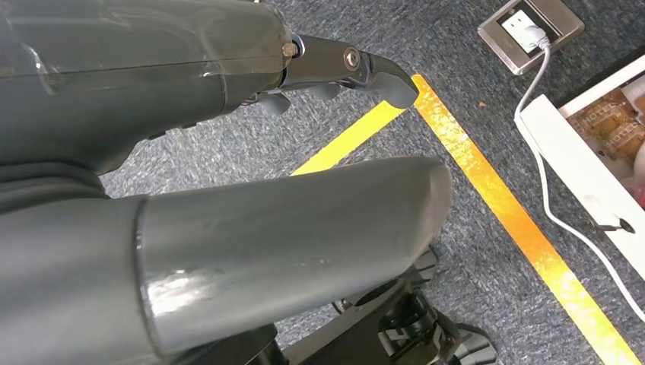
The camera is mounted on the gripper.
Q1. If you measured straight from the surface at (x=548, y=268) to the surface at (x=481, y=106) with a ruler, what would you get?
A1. 32.3 cm

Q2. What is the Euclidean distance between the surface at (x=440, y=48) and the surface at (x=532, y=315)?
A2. 53.4 cm

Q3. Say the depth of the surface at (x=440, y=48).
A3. 62.3 cm

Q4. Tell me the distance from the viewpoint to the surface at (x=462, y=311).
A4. 66.3 cm

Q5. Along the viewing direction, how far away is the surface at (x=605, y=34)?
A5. 53.7 cm

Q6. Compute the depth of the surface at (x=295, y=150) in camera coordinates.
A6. 69.2 cm

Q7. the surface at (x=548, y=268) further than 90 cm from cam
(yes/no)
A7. no

